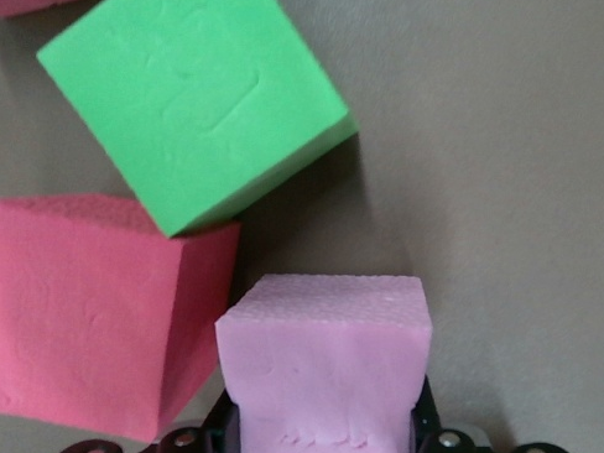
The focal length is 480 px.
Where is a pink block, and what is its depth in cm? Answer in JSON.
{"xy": [92, 310], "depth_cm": 13.4}
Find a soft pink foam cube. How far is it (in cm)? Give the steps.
Position in the image: (323, 353)
Endpoints: (234, 400), (416, 400)
Span in the image = 416 - 234 = 182 px
Actual span ≈ 5.2 cm
Depth = focal length × actual span / span in the image = 480 × 5.2 / 182 = 13.7 cm
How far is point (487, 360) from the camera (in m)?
0.195
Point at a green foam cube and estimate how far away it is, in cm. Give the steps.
Position in the image: (188, 73)
Endpoints: (107, 151), (288, 21)
Span in the image = √((288 - 107)² + (151 - 21)²) = 223 px
Actual span ≈ 5.9 cm
Depth = focal length × actual span / span in the image = 480 × 5.9 / 223 = 12.7 cm
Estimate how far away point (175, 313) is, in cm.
13.6
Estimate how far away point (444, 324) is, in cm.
19.4
